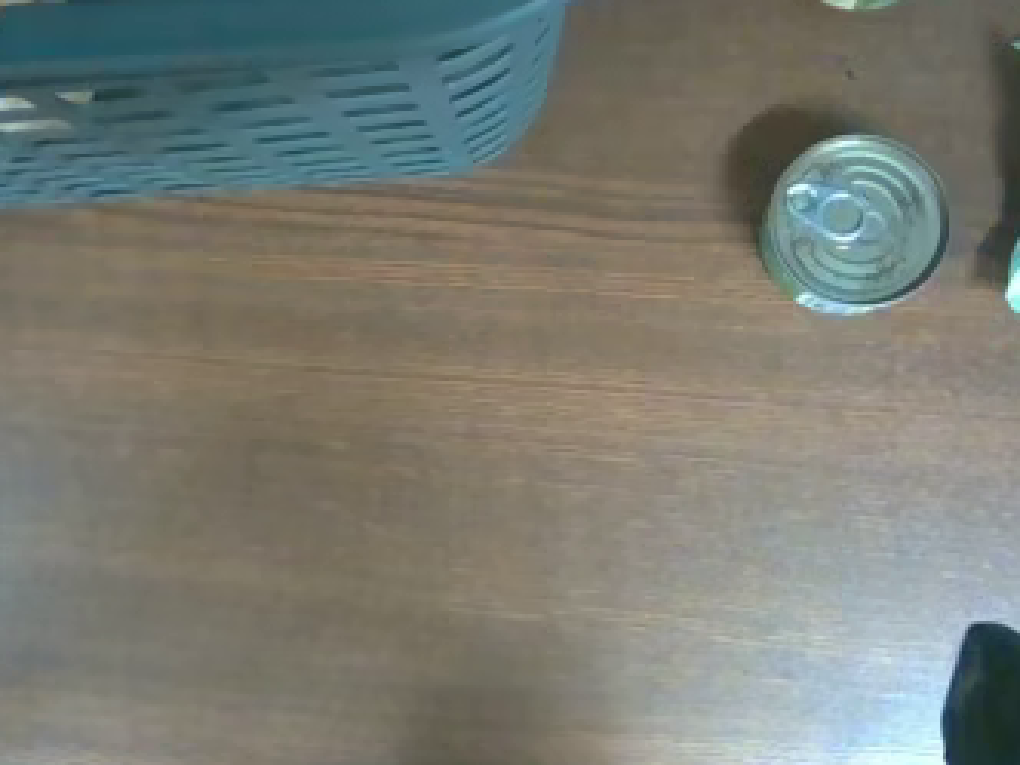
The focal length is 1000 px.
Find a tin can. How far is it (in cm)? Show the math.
Location: (855, 222)
Endpoints: (789, 290), (919, 160)
Span in pixels = sqrt((919 - 789)^2 + (290 - 160)^2) = 184 px
Actual span ≈ 7.7 cm
Distance = focal length * actual span / span in pixels = 1000 * 7.7 / 184 = 41.8 cm
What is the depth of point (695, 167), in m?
0.473
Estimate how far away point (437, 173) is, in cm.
47.5
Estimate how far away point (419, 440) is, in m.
0.474
